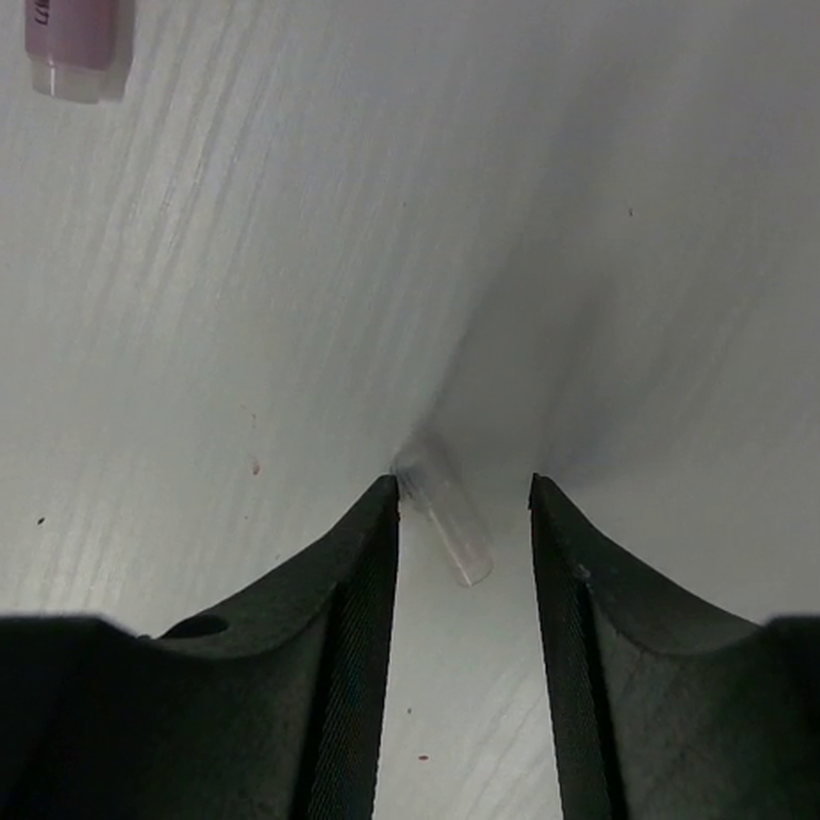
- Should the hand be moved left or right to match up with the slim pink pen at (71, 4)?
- left
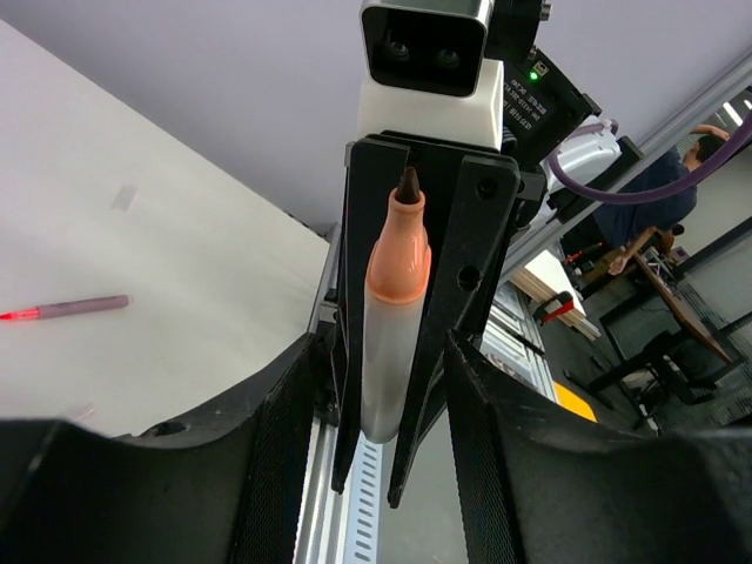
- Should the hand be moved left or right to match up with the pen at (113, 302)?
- left
